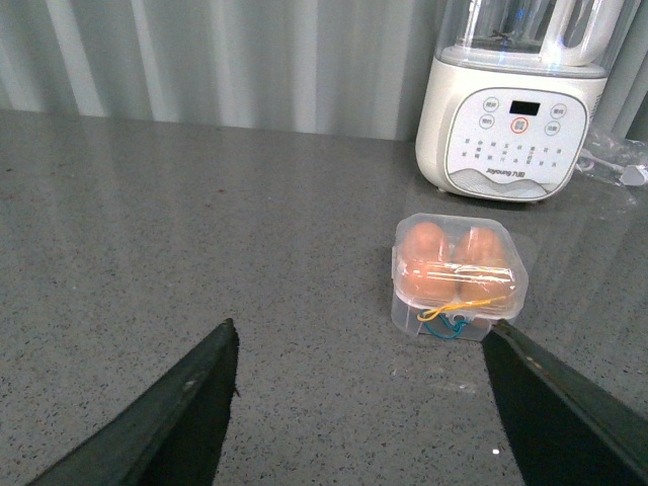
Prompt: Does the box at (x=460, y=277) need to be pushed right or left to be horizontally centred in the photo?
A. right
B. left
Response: B. left

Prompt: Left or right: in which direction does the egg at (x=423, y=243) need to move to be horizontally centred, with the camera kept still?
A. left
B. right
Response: A. left

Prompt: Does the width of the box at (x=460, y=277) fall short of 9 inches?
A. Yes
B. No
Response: A. Yes

